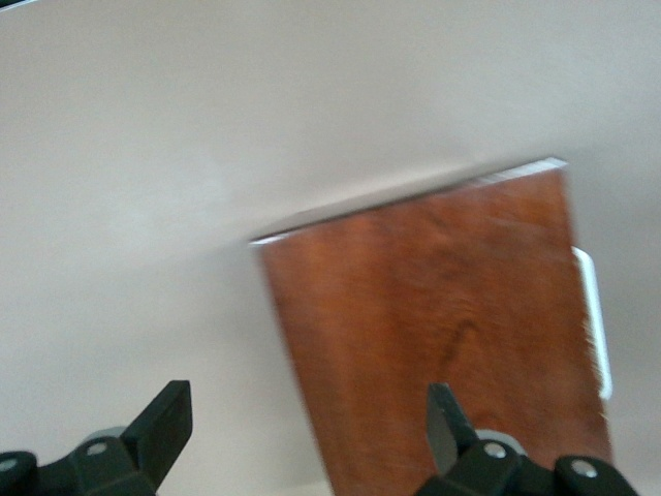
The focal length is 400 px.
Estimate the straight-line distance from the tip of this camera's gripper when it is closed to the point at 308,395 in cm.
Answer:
21.0

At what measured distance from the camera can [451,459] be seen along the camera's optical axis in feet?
0.383

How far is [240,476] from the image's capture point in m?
0.629

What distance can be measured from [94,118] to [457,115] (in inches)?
18.98

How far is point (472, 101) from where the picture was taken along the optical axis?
1.664ft

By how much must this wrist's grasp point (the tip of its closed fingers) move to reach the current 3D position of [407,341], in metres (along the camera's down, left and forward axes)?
(0.015, -0.074, 0.182)

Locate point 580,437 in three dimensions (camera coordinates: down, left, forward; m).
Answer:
(0.166, -0.221, 0.355)

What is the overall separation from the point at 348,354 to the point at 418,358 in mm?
61

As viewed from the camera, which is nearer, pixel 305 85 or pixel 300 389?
pixel 300 389

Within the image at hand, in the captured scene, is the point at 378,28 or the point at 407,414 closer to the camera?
the point at 407,414

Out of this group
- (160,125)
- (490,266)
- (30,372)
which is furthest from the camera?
(30,372)

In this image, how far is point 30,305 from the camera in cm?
59.3

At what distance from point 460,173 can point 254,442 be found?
1.643 ft

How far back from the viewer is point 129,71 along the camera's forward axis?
522 millimetres

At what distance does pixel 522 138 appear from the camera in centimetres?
51.4

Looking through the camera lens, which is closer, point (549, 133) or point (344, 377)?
point (344, 377)

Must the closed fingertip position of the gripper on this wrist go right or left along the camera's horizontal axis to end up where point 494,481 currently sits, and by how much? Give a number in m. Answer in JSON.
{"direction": "right", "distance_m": 0.048}

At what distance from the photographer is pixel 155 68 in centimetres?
52.0

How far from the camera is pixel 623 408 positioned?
1.894ft

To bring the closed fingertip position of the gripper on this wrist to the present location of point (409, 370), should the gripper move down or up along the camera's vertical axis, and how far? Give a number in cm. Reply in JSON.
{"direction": "down", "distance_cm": 4.1}

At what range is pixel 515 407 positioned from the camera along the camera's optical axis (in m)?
0.352

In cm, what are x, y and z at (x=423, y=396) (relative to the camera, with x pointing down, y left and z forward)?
(12.8, -8.0, 35.5)

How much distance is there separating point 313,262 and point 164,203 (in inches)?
12.36

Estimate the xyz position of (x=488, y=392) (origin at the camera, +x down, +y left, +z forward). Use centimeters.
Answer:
(12.3, -13.6, 35.1)

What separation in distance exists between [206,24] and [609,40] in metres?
0.503

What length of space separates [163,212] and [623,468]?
0.771 meters

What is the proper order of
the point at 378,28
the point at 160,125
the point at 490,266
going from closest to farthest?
the point at 490,266, the point at 378,28, the point at 160,125
